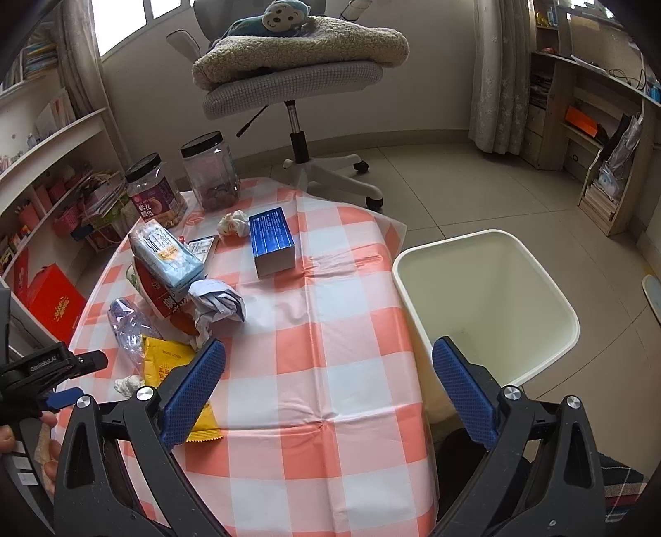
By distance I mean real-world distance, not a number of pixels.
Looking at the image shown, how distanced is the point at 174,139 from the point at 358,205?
3.595 feet

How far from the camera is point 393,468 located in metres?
0.166

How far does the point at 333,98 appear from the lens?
1.096 meters

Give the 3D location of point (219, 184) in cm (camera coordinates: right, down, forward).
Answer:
(-23.0, -17.8, 47.3)

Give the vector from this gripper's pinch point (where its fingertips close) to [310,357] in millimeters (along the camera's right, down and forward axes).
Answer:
(-23, 56, 129)

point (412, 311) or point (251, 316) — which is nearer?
point (412, 311)

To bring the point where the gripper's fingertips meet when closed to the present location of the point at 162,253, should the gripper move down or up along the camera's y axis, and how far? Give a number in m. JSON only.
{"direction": "up", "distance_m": 0.057}

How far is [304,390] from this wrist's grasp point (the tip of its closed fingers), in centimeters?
13.4

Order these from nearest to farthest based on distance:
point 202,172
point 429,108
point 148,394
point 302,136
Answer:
point 148,394
point 202,172
point 302,136
point 429,108

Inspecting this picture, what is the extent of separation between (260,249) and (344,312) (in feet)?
0.457

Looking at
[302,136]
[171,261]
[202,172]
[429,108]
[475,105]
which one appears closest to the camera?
[171,261]

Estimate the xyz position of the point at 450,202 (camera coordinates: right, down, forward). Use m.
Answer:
(0.448, -0.256, 0.860)

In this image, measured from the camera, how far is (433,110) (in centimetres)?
115.2

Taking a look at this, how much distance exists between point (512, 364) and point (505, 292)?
5.35 inches

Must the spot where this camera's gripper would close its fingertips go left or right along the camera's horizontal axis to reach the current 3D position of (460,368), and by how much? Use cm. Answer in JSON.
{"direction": "right", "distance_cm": 4.8}

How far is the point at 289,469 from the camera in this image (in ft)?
0.579

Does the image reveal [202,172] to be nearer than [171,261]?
No

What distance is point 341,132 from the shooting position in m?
1.242

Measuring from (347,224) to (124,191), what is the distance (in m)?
1.384

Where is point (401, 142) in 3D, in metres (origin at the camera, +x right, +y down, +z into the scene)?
(0.401, -0.726, 1.279)

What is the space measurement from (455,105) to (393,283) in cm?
141.5

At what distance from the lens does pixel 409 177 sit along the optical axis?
1017 mm

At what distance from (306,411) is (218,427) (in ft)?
0.319

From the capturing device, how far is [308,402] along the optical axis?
222 mm

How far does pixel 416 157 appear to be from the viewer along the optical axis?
1.155m

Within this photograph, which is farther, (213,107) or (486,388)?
(213,107)

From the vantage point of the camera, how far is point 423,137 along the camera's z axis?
4.131ft
